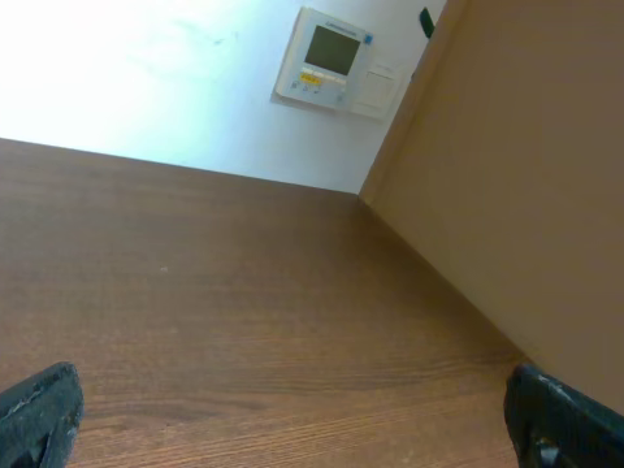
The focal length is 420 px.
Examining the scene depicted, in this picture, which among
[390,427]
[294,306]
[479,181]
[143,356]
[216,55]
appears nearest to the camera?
[143,356]

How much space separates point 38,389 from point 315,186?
70.6 centimetres

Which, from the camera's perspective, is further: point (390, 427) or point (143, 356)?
point (390, 427)

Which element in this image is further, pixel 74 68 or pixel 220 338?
pixel 74 68

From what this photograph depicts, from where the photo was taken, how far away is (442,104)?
686 mm

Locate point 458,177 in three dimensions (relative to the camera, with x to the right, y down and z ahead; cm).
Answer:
(22.0, -8.6, 64.9)

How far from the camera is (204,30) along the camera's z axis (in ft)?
1.771

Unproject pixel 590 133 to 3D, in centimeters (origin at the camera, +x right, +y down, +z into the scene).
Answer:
(32.3, -11.7, 50.4)

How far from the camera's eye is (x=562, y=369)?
0.506 m

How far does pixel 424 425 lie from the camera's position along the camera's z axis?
1.183 ft

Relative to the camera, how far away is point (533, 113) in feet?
1.845

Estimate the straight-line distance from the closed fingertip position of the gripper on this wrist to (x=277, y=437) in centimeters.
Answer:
22.7

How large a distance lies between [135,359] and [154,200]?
25.5 centimetres

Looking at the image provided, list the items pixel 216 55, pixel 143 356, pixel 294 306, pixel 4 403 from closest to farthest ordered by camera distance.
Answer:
pixel 4 403
pixel 143 356
pixel 294 306
pixel 216 55

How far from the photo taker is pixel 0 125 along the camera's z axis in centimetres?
49.3

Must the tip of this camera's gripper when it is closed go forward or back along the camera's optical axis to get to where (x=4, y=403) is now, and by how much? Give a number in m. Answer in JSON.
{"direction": "back", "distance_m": 0.025}

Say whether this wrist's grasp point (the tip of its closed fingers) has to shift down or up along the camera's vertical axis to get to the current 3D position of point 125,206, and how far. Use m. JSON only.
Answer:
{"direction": "up", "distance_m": 0.067}

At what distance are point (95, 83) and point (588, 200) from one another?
0.611 meters

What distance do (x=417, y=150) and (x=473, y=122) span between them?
0.108m

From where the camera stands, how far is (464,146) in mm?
644

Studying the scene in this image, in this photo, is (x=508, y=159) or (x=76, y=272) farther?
(x=508, y=159)

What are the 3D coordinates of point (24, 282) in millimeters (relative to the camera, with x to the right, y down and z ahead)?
(-229, 39, 321)

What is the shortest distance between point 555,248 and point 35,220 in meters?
0.578

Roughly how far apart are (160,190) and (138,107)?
12.1 cm

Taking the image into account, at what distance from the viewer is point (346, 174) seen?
789 millimetres

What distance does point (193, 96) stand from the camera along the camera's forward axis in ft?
1.908

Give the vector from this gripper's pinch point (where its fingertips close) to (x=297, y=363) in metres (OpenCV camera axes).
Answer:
(-0.008, 0.077, 0.270)
